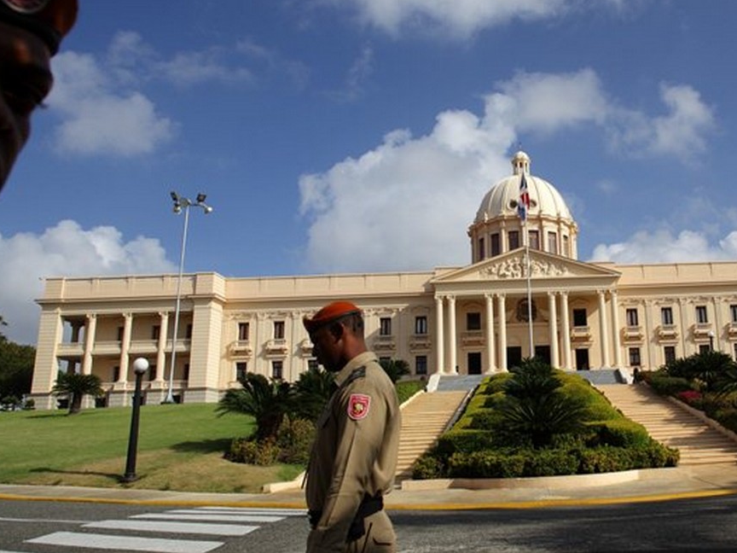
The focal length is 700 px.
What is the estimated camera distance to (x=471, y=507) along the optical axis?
13.4 meters

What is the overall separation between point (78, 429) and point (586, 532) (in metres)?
25.7

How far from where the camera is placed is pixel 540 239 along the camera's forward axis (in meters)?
65.3

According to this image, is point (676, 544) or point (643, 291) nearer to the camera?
point (676, 544)

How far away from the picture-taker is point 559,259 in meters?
55.4

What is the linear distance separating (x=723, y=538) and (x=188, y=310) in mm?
55203

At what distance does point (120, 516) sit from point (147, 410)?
2728cm

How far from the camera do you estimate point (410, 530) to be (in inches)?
371

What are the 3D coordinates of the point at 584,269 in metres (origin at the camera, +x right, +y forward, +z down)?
(16.58, 54.94, -0.56)

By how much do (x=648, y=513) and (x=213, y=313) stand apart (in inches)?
2032

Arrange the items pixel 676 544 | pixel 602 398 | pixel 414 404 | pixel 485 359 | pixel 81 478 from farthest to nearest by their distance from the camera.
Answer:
pixel 485 359, pixel 414 404, pixel 602 398, pixel 81 478, pixel 676 544

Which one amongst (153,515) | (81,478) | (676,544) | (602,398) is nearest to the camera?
(676,544)

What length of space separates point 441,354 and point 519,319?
298 inches

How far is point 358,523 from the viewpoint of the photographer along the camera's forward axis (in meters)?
2.93

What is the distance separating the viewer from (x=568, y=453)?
18052mm

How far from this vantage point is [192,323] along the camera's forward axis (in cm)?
5958

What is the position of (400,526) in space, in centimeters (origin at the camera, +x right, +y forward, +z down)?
(44, 999, 351)

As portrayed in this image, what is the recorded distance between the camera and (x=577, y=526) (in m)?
9.10

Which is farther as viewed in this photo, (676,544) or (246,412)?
(246,412)

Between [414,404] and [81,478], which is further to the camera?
[414,404]

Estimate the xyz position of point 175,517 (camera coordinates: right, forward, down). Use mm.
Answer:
(-3050, 11040, 3800)

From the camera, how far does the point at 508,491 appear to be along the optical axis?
16273 mm

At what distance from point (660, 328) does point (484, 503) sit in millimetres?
47912
